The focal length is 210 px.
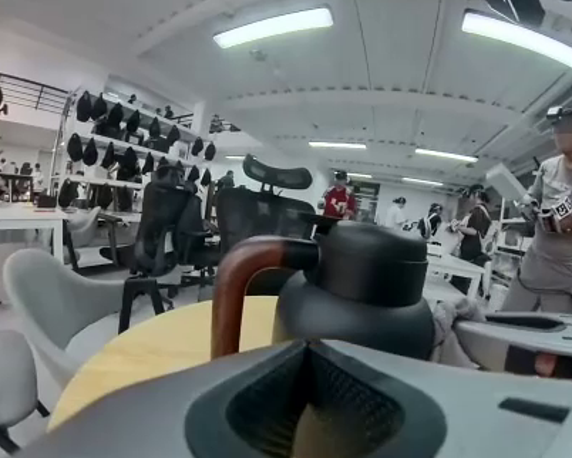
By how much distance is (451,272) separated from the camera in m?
1.095

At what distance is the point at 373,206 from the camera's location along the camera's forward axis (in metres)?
4.960

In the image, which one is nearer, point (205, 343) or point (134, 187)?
point (205, 343)

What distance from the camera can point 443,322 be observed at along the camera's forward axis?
0.135 meters

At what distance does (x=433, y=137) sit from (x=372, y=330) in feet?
15.919

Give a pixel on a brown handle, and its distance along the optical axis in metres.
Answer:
[234,283], 0.144 metres

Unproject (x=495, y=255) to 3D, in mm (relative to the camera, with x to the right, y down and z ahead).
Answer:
(3658, 442, 2751)

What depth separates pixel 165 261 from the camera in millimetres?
1569

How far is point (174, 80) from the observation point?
2.773 metres

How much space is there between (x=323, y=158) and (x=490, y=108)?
3553 millimetres

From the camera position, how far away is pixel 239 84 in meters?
3.172

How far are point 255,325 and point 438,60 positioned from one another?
9.937ft

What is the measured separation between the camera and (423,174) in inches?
170.85

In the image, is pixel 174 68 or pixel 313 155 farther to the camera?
pixel 313 155

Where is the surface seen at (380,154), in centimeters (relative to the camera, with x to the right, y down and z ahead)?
(213.6, -173.5, 449.7)

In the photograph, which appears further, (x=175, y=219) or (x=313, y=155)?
(x=313, y=155)

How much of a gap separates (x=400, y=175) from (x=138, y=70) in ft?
17.432

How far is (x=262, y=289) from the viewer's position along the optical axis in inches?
39.18
